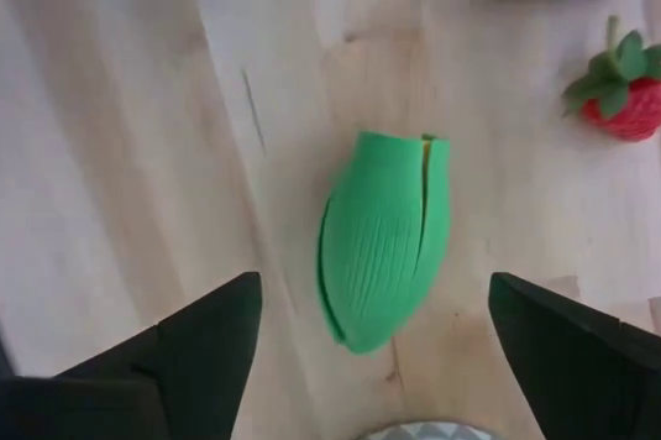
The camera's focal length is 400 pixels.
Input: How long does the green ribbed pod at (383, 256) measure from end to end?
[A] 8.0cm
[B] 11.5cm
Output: [A]
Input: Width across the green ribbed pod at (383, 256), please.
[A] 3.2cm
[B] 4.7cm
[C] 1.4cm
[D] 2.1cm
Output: [B]
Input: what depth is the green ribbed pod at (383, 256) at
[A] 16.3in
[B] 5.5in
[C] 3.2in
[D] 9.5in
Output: [B]
